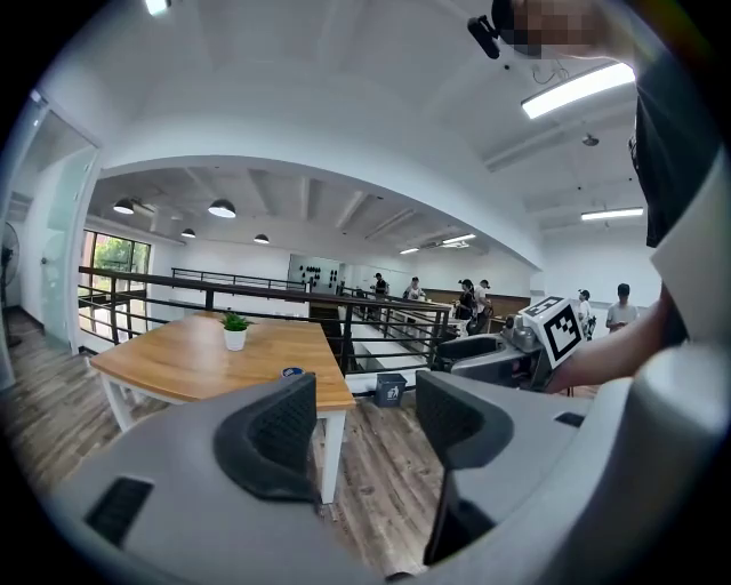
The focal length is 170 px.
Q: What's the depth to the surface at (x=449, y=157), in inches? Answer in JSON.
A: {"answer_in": 78.2}
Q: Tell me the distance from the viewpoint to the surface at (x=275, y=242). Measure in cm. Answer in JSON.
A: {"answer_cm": 607.2}
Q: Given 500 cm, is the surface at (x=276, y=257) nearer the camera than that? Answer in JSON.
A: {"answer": false}
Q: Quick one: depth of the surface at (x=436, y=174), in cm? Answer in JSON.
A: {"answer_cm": 189.4}
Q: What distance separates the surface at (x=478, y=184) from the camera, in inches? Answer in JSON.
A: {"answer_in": 86.9}
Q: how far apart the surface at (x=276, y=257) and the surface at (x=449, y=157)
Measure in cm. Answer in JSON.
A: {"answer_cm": 656.9}
